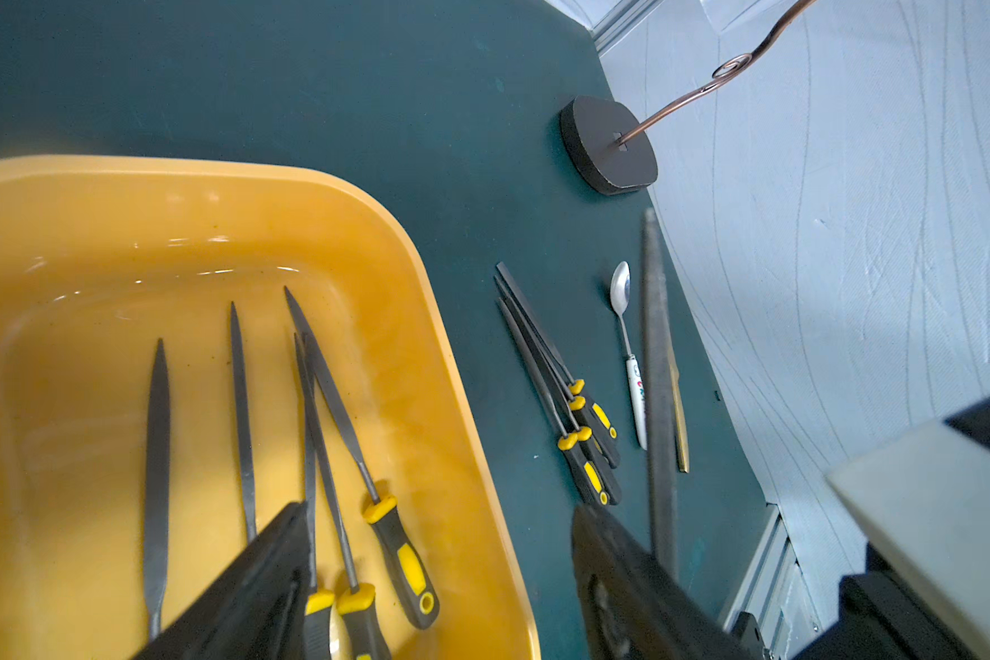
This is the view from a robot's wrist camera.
How far do I shift left or right to line up with the spoon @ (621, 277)?
a: left: 0.184 metres
b: right: 0.184 metres
Answer: b
What forward distance along the gripper's axis separates the fingertips from the spoon?
a: 0.308 metres
b: 0.461 metres
c: 0.689 metres
d: 0.206 metres
Answer: a
